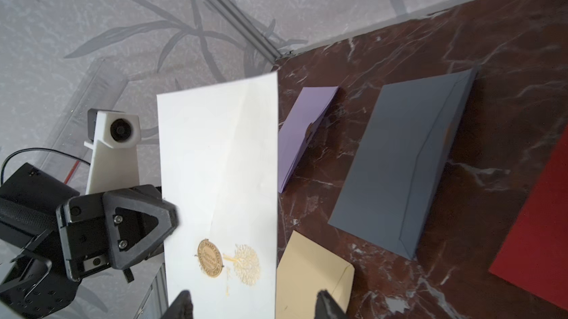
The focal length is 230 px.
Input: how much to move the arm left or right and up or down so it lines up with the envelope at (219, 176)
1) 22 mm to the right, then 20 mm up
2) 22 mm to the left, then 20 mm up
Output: 2) 22 mm to the left, then 20 mm up
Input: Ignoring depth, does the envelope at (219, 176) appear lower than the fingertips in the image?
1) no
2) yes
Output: 1) no
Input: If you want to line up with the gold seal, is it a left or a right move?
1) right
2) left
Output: 2) left
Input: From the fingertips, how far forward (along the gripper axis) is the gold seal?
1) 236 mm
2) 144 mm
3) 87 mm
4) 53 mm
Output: 4) 53 mm
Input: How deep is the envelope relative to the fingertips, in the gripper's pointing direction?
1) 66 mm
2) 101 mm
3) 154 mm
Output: 1) 66 mm
